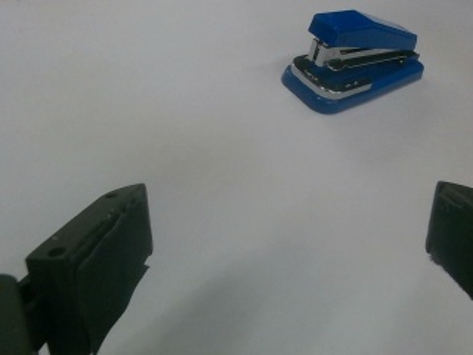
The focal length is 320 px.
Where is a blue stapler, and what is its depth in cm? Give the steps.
Location: (359, 62)
Endpoints: (331, 113), (381, 19)
Span in the image = √((381 − 331)² + (113 − 19)²) = 106 px
Real span ≈ 7.7 cm
Depth = focal length × real span ÷ span in the image = 320 × 7.7 ÷ 106 = 23.2 cm
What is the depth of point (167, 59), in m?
0.25
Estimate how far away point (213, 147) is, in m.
0.20
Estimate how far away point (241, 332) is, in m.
0.13
